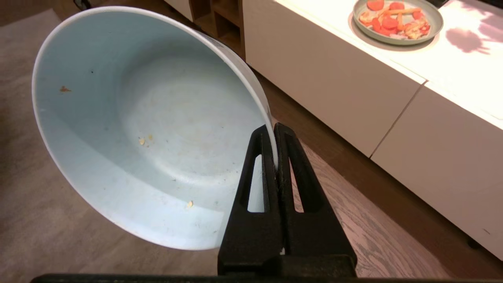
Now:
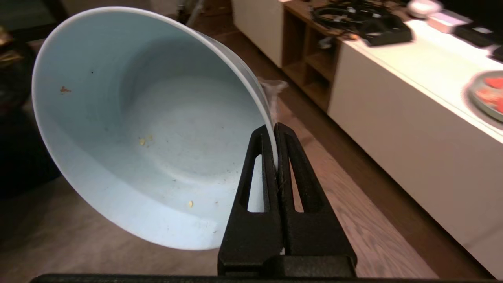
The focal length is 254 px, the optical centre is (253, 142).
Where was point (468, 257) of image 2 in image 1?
[377, 165]
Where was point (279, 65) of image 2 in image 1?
[191, 19]
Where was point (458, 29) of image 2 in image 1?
out of view
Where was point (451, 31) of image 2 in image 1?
out of view
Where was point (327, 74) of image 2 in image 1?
[235, 21]
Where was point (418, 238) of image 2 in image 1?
[338, 160]
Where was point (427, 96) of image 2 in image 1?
[320, 27]
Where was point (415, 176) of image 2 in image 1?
[326, 105]
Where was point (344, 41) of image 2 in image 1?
out of view
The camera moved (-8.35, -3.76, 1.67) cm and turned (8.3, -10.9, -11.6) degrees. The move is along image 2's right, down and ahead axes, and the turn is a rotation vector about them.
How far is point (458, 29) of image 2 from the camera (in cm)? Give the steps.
In image 1: out of view, so can't triangulate
Depth by eye ≈ 74.6 cm
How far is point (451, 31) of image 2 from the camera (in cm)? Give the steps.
In image 1: out of view, so can't triangulate
Depth by eye ≈ 76.3 cm
